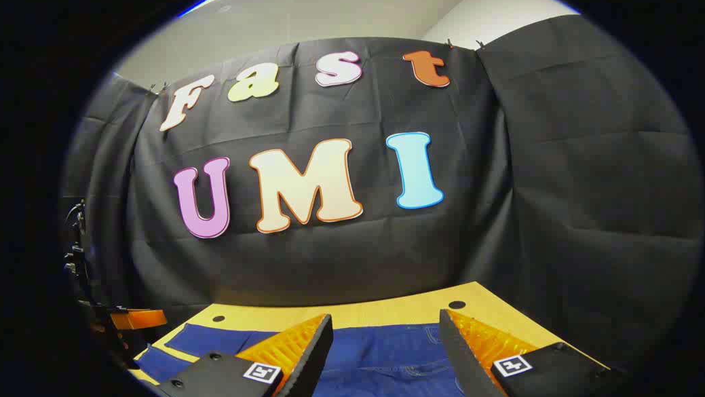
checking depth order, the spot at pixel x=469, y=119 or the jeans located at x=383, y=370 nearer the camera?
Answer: The jeans located at x=383, y=370 is the nearer one.
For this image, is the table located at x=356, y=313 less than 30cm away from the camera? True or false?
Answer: False
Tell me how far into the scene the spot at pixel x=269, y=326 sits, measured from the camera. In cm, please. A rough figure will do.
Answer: That's 55cm.
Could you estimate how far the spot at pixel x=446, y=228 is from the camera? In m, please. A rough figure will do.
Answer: It's about 0.75m away.
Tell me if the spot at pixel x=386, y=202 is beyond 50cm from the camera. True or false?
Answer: True
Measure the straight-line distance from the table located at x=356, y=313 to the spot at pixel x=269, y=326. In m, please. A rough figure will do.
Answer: 0.30m
